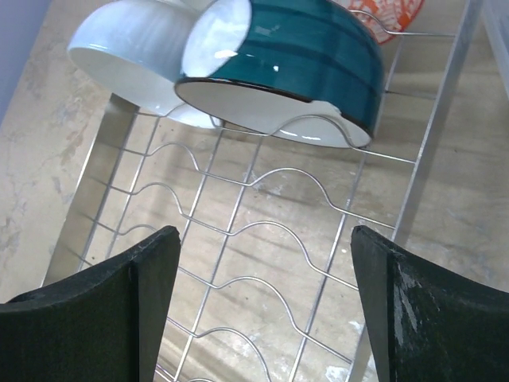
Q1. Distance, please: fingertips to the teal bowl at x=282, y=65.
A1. 73mm

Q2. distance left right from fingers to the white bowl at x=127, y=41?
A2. Left: 88mm

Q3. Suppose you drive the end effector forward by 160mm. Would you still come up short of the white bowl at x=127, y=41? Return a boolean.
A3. False

